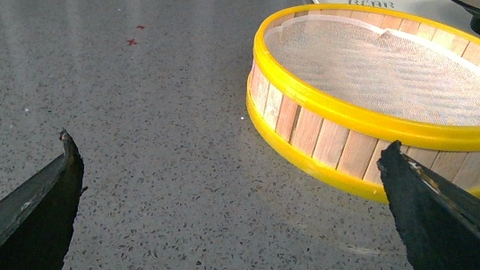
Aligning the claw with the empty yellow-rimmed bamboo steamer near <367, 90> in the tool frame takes 14.3 centimetres to the right and 9.1 centimetres down.
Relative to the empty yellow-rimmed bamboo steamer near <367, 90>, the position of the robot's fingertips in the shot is lower.
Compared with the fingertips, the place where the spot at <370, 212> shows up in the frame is lower.
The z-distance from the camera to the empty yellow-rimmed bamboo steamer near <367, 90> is 31.4 centimetres.
